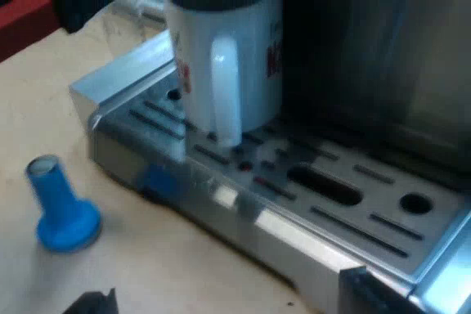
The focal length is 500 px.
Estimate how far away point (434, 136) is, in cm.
34.2
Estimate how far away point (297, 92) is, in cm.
40.8
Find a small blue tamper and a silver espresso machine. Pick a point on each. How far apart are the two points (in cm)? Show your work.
Small blue tamper: at (62, 213), depth ≈ 38.1 cm
Silver espresso machine: at (405, 82), depth ≈ 33.5 cm
Difference across the image ≈ 25.8 cm
Depth difference = 38.1 - 33.5 = 4.6 cm
Total distance = sqrt(difference across the image^2 + depth difference^2) = sqrt(25.8^2 + 4.6^2) = 26.2 cm
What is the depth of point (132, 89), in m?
0.45
